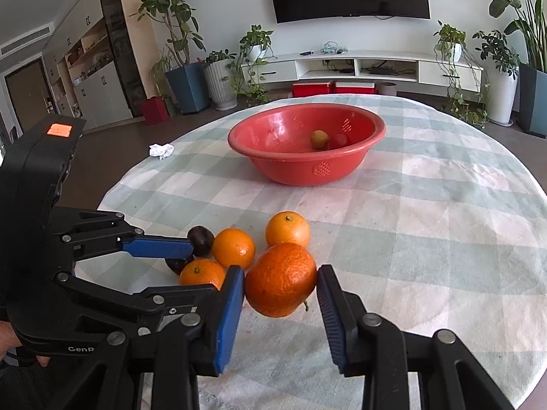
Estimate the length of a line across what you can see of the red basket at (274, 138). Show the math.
Physical span ~ 15.5 cm
Edge pixels: (231, 148), (377, 141)
Span in the image = sqrt((377 - 231)**2 + (148 - 141)**2) = 146 px
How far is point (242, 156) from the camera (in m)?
0.39
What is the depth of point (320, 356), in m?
0.14
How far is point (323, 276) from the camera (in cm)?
10.8
